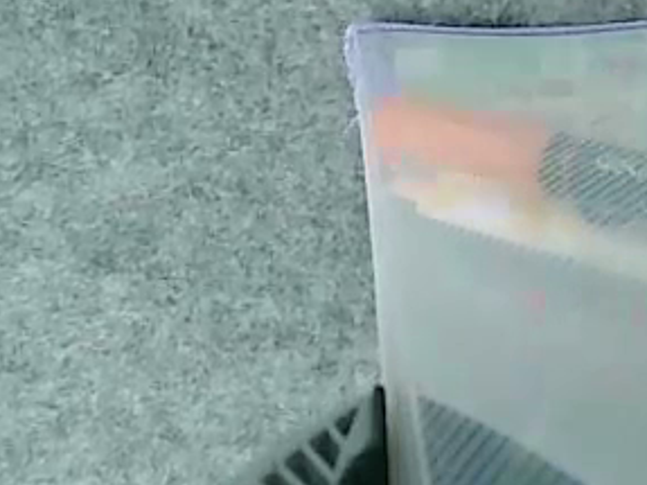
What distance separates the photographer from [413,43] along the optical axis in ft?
0.857

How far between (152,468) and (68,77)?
0.104m

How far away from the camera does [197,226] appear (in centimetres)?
27.4

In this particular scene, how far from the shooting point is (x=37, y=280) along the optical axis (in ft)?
0.921

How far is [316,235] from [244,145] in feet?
0.099

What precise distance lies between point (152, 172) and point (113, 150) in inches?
0.45

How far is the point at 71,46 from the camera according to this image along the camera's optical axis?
279 mm

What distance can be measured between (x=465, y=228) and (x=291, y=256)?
7.4 cm

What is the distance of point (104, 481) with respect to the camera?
278mm

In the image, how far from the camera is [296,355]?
0.886ft

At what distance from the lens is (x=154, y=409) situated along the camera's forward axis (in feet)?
0.905

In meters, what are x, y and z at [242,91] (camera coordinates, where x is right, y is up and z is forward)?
(-0.021, 0.039, 0.272)

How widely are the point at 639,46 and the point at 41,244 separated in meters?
0.163

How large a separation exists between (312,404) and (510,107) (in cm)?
9.4

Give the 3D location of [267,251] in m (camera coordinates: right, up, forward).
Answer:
(-0.015, -0.002, 0.271)

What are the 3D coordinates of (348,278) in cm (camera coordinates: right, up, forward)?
(0.6, -0.9, 26.8)

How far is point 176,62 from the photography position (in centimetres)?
27.5

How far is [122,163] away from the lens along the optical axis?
27.7 centimetres
